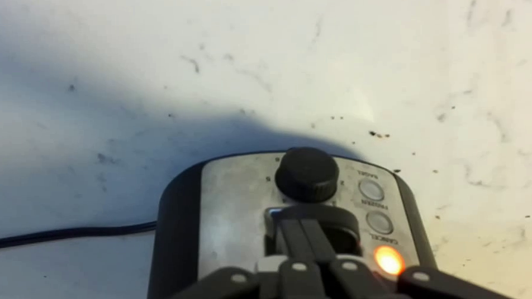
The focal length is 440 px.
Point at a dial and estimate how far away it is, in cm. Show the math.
Position in the image: (307, 174)
Endpoints: (275, 175), (338, 175)
Size in the image = 338 − 275 = 63 px
Real size ≈ 2.8 cm
Distance from the camera = focal length × real size ÷ size in the image = 440 × 2.8 ÷ 63 = 19.6 cm
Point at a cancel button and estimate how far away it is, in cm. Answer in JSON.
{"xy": [389, 260], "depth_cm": 18.4}
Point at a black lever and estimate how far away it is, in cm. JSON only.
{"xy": [343, 218], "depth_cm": 19.0}
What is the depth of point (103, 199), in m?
0.278
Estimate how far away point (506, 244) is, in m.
0.302
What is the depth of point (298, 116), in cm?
22.7
